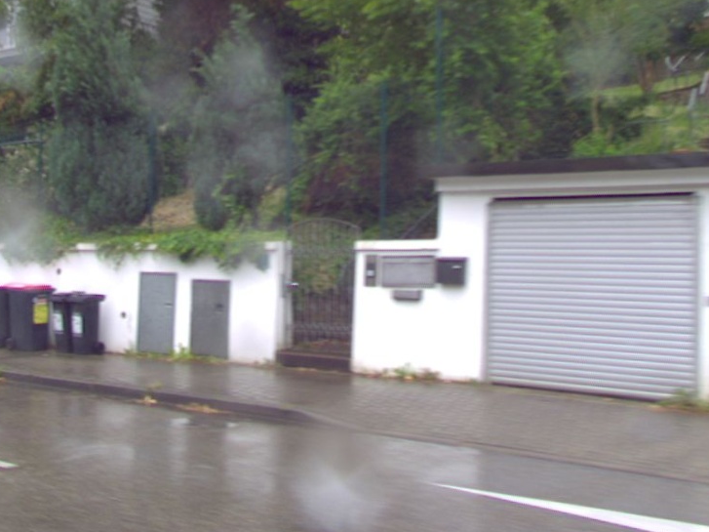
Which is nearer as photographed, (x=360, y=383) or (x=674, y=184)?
(x=674, y=184)

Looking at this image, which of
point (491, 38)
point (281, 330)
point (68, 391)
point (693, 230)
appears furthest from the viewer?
point (491, 38)

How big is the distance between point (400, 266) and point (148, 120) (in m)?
5.60

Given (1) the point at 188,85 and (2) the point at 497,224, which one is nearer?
(2) the point at 497,224

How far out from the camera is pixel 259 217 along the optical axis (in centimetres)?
1447

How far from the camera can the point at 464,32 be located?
46.9ft

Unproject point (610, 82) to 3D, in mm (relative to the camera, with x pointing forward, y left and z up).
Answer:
(17732, -4480, 3178)

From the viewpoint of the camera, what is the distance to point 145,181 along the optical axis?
50.3ft

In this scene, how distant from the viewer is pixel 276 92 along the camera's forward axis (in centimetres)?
1434

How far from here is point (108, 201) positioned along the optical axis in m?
15.5

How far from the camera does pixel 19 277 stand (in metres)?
16.3

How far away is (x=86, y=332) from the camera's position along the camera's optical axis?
48.0ft

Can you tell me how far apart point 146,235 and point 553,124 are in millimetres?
9075

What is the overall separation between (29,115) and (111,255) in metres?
8.04

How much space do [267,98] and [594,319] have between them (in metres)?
5.69

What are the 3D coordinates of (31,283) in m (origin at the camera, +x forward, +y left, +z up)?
(16.17, 5.53, -0.29)

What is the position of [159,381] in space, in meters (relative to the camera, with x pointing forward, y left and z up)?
(12.19, 2.49, -1.41)

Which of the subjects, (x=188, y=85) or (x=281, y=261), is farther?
(x=188, y=85)

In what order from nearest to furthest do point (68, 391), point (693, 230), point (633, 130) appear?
point (693, 230), point (68, 391), point (633, 130)

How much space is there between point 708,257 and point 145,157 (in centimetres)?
869

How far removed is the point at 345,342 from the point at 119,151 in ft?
15.8

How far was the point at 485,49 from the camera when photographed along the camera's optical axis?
14.4 m

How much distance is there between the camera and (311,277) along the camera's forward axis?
14502mm
